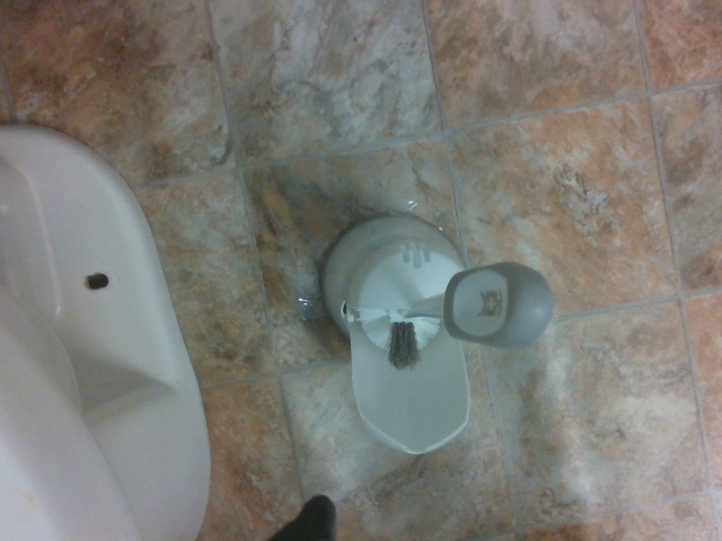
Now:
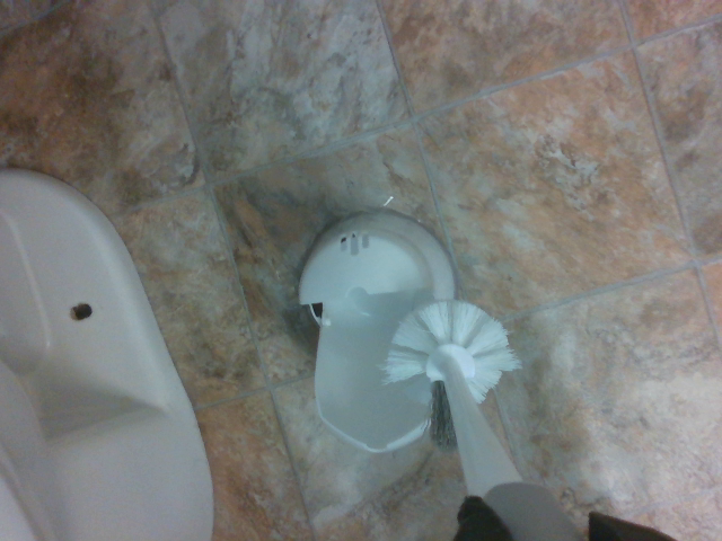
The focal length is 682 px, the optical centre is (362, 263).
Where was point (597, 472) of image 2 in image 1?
[576, 476]
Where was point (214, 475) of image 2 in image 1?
[212, 455]
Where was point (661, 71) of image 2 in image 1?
[670, 120]
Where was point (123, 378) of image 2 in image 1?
[133, 351]
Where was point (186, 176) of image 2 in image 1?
[217, 157]
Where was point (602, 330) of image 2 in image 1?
[594, 347]
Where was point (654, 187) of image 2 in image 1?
[653, 223]
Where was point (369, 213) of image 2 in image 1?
[394, 216]
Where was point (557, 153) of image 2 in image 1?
[572, 182]
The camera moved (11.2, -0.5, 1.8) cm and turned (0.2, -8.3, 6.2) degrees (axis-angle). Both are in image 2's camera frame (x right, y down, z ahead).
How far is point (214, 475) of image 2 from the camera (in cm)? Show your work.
Same point in image 1: (212, 455)
Lens distortion: small
Without the rotation = (212, 455) rotated by (-0.2, 8.3, -6.2) degrees = (334, 463)
Shift in x = 334 - 214 = 120 px
Pixels from centre = 334 - 362 = -28 px
Depth = (focal length × move right - pixels from centre × move ahead) / shift = (682 × 11.2 - (-28) × 1.8) / 120 = (7638.4 - (-50.4)) / 120 = 7688.8 / 120 = 64.1 cm
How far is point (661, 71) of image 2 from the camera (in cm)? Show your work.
Same point in image 1: (670, 120)
Lens distortion: small
Without the rotation = (670, 120) rotated by (-0.2, 8.3, -6.2) degrees = (778, 71)
Shift in x = 778 - 661 = 117 px
Pixels from centre = 778 - 362 = 416 px
Depth = (focal length × move right - pixels from centre × move ahead) / shift = (682 × 11.2 - 416 × 1.8) / 117 = (7638.4 - 748.8) / 117 = 6889.6 / 117 = 58.9 cm
